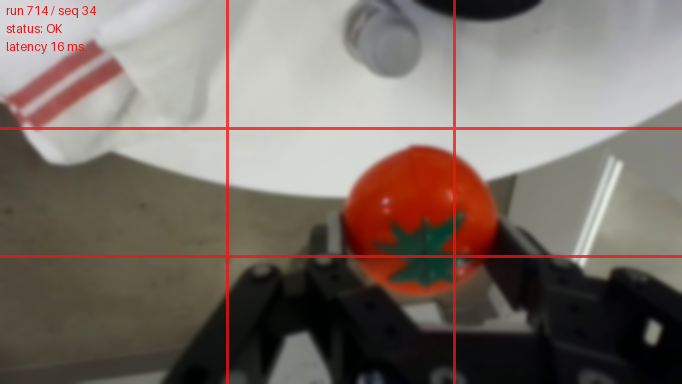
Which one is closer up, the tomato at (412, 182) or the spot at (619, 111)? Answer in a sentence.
Pretty sure it's the tomato at (412, 182).
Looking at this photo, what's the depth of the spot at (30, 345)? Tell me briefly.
Approximately 1.426 m.
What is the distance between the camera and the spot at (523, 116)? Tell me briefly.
Roughly 0.344 m.
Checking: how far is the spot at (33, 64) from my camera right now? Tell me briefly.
Around 0.236 m.
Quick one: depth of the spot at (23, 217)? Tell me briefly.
1.148 m from the camera.
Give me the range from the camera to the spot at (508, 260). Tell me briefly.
Somewhere near 0.145 m.
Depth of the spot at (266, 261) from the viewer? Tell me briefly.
Depth: 1.387 m.
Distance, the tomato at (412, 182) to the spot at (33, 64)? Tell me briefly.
Roughly 0.243 m.
